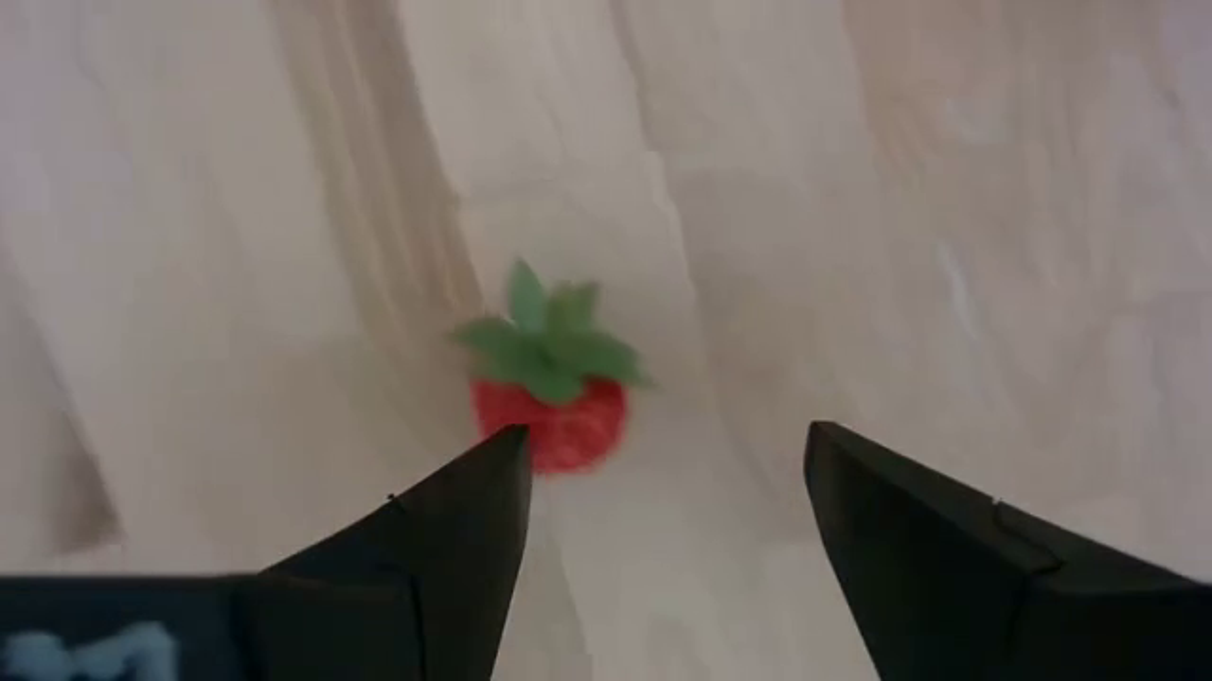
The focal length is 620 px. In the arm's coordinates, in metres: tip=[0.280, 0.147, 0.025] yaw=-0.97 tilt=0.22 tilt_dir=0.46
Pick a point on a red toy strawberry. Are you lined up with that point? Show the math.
Red toy strawberry: pixel (552, 386)
Spot straight below the gripper: (650, 405)
Offset right in the picture ≈ -0.021 m
Offset up in the picture ≈ 0.010 m
Picture right, in the arm's axes = (cos(yaw), sin(yaw)) = (cos(-0.97), sin(-0.97)) = (0.565, -0.825)
Picture up, in the arm's axes = (-sin(yaw), cos(yaw)) = (0.825, 0.565)
Move = offset right × picture right + offset up × picture up = -0.021 × (0.565, -0.825) + 0.010 × (0.825, 0.565) = (-0.004, 0.023) m
New position = tip + move = (0.280, 0.147) + (-0.004, 0.023) = (0.276, 0.170) m
Length of the move = √((-0.004)² + 0.023²) = 0.023 m
Lined up (within 0.02 m)? 0.023 ≥ 0.02, so no
